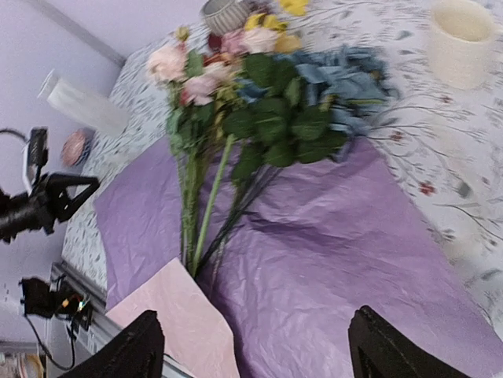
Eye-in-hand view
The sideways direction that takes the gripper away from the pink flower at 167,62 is right.
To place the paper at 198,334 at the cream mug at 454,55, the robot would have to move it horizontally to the right in the image.
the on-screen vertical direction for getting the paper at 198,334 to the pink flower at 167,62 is up
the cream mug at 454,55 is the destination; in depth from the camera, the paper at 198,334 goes closer
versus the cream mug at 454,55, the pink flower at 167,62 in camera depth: farther
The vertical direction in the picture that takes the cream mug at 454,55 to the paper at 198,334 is down.
